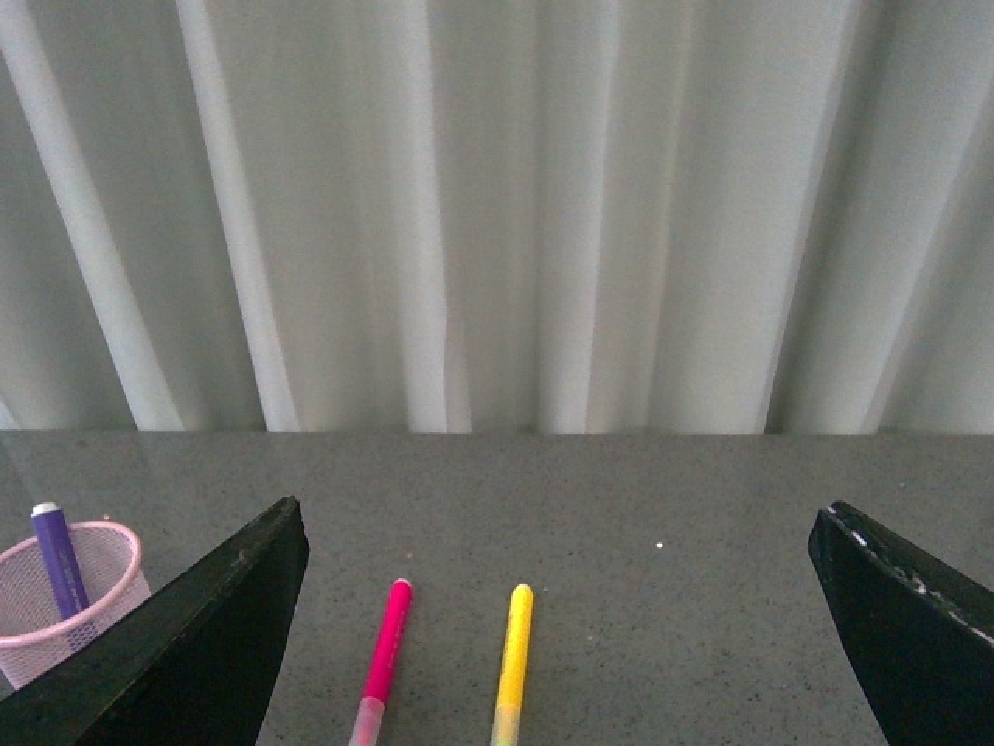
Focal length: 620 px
Tell the distance of the fingers tips to the pink pen at x=398, y=605. (Unit: inches) No need to be exact. Use a full sentence. -> Right now, the pink pen at x=398, y=605 is 15 in from the gripper tips.
The purple pen at x=47, y=516, relative to the gripper: left side or right side? Use a full sentence. -> To line up with the purple pen at x=47, y=516, the gripper must shift left.
Approach-axis distance from fingertips to the purple pen at x=47, y=516, please. (Unit: inches) No need to be exact. Use a full sentence. -> In the pointing direction, the distance still to close between the jaws and the purple pen at x=47, y=516 is 8 in.
